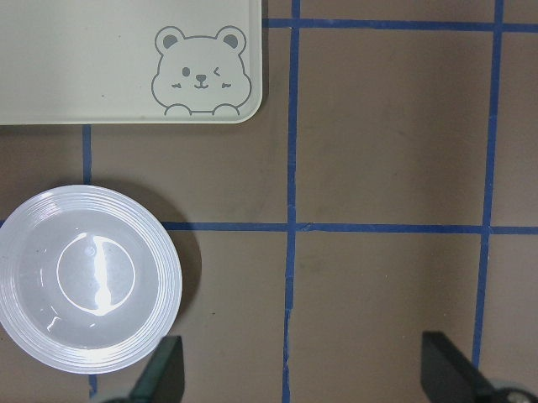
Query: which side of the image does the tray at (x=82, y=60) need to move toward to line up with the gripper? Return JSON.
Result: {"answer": "right"}
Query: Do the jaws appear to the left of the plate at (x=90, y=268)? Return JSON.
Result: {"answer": false}
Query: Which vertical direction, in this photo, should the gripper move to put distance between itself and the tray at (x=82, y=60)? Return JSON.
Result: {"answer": "down"}
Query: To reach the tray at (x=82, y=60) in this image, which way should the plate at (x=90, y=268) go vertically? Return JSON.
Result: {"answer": "up"}
